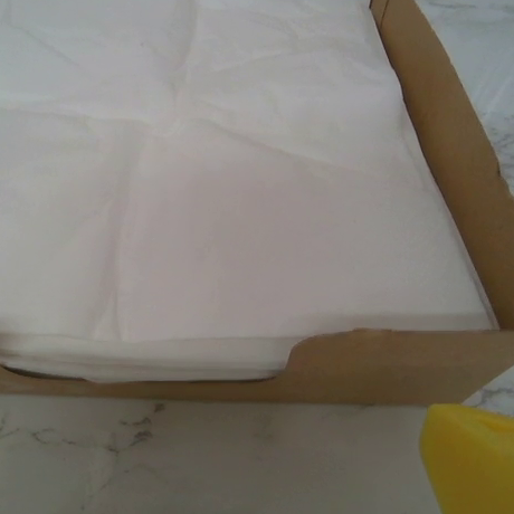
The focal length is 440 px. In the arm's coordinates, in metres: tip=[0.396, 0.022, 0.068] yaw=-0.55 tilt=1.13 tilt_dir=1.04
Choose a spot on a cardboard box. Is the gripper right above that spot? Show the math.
Cardboard box: at (477, 224)
Spot straight below the gripper: (213, 480)
Gap right in the picture: about 0.087 m
Gap up in the picture: about 0.064 m
Picture right, in the arm's axes = (cos(yaw), sin(yaw)) = (cos(-0.55), sin(-0.55)) = (0.853, -0.523)
Picture up, in the arm's axes = (-sin(yaw), cos(yaw)) = (0.523, 0.853)
Move = gap right * picture right + gap up * picture up = 0.087 * (0.853, -0.523) + 0.064 * (0.523, 0.853) = (0.108, 0.009) m
New position = tip + move = (0.396, 0.022) + (0.108, 0.009) = (0.504, 0.031) m
Distance to move = sqrt(0.108^2 + 0.009^2) = 0.108 m
Lined up (within 0.02 m)? 0.108 >= 0.02, so no
